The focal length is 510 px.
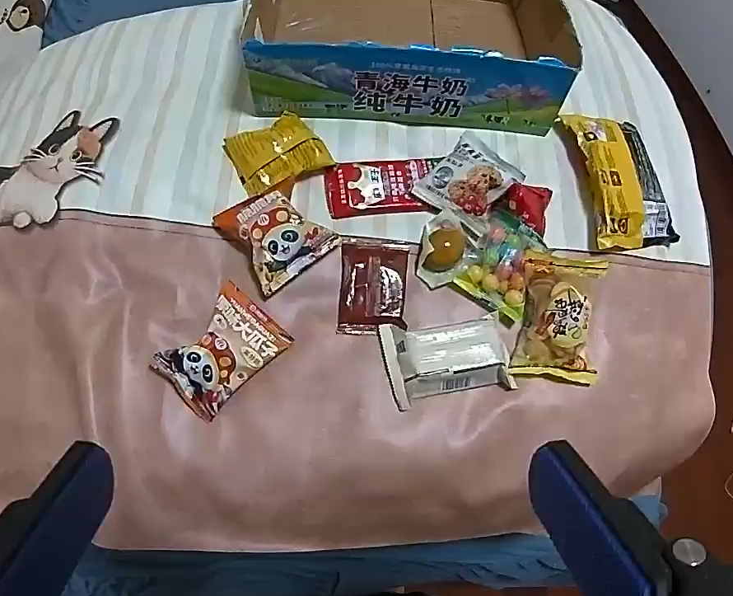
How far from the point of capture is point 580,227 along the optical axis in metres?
0.479

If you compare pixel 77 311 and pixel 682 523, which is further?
pixel 682 523

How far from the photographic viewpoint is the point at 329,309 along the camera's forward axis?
1.476 ft

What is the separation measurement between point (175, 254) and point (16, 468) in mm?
270

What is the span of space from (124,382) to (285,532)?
19.6 centimetres

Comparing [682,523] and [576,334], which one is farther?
[682,523]

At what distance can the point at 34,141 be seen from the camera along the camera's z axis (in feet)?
1.557

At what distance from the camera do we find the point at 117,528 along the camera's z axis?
0.398 meters

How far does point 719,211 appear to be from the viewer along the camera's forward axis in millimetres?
1568

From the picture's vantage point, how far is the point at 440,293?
460 millimetres

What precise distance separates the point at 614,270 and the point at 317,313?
29.6cm

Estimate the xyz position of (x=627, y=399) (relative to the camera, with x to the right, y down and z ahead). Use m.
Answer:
(0.253, 0.097, 0.437)

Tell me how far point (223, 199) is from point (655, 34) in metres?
2.401

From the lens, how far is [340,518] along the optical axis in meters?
0.408

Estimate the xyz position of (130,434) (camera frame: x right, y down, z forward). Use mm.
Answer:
(-206, 122, 402)

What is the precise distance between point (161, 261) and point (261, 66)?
0.207m

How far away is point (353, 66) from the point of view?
1.420 feet

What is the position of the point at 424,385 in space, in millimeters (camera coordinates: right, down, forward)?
(51, 76, 435)

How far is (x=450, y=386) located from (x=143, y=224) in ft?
1.063

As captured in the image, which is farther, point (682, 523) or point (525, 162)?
point (682, 523)

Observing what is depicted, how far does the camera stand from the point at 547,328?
1.469 ft
